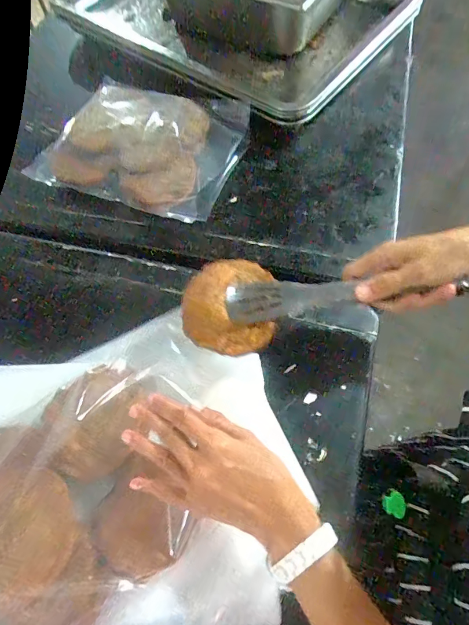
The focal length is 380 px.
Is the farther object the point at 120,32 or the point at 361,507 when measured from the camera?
the point at 120,32

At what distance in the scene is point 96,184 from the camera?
554 millimetres

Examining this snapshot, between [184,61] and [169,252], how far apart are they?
1.008 feet

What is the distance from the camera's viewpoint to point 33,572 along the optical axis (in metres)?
0.324

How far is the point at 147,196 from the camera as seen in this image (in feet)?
1.757

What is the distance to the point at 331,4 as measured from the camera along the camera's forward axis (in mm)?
651

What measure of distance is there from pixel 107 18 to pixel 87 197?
46.6 cm

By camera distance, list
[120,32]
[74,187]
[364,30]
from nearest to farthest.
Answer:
[74,187] < [364,30] < [120,32]

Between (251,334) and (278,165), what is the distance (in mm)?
316

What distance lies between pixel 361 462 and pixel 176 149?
46.8cm

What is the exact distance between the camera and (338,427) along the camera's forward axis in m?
0.415

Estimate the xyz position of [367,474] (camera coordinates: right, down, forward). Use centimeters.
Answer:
(13.8, 16.8, 39.8)

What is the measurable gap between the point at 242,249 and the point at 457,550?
39.9 cm

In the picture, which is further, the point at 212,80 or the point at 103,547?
the point at 212,80

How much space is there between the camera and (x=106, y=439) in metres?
0.390

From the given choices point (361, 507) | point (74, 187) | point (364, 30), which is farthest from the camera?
point (364, 30)

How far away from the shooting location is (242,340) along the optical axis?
358 mm

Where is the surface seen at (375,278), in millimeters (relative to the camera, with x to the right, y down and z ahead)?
(128, -31, 348)

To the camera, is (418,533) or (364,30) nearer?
(418,533)

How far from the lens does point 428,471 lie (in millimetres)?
387

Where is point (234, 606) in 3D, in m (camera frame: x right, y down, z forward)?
(0.000, 0.263, 0.344)

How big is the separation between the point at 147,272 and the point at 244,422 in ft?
0.743

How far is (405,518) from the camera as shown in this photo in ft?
1.232
